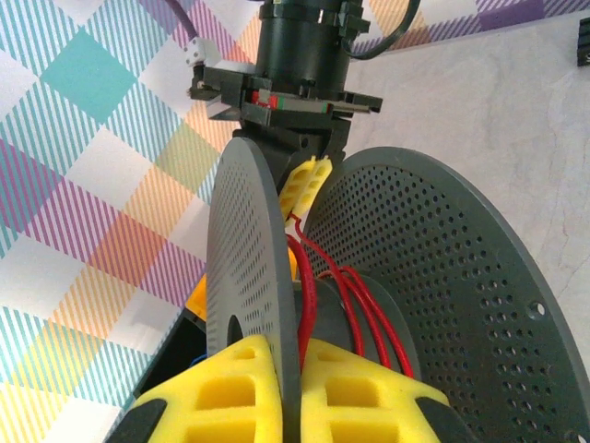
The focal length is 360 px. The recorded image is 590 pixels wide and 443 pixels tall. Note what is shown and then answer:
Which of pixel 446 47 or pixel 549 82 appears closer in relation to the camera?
pixel 549 82

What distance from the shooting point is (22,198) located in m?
0.45

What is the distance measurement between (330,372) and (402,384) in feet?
0.05

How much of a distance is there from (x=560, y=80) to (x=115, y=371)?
0.72 meters

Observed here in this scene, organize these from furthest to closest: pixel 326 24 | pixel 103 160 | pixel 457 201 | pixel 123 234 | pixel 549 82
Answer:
1. pixel 123 234
2. pixel 103 160
3. pixel 549 82
4. pixel 326 24
5. pixel 457 201

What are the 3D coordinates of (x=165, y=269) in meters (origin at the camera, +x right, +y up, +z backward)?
(-0.203, -0.077, -0.590)

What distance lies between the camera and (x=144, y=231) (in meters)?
0.56

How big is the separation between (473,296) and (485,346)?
0.01 metres

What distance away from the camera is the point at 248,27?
628 millimetres

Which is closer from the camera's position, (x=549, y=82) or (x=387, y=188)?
(x=387, y=188)

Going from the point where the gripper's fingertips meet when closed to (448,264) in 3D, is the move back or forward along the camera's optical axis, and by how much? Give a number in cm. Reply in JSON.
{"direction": "forward", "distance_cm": 3.1}

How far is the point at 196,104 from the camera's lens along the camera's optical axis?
1.915 feet

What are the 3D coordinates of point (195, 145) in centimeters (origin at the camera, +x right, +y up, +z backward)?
(-15.4, 12.7, -59.4)

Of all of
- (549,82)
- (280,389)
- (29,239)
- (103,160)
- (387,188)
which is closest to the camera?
(280,389)

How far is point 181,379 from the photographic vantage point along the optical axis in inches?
2.77

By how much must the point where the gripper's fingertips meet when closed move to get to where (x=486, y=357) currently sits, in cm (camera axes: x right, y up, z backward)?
(5.6, -0.4, -1.2)

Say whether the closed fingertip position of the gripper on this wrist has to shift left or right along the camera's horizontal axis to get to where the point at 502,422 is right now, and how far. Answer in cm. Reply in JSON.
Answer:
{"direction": "right", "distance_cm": 5.8}

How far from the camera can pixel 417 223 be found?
14.4 cm

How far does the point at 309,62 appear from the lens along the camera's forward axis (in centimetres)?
19.0

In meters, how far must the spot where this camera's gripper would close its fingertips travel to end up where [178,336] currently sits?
0.40

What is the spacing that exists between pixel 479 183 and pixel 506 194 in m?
0.03

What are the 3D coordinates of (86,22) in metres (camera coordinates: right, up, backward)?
(-0.263, 0.258, -0.462)

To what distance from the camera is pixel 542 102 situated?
16.36 inches

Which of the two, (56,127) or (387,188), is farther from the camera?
(56,127)

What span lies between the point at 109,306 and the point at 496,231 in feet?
1.83

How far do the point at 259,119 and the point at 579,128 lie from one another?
1.225ft

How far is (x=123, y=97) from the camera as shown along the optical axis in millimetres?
506
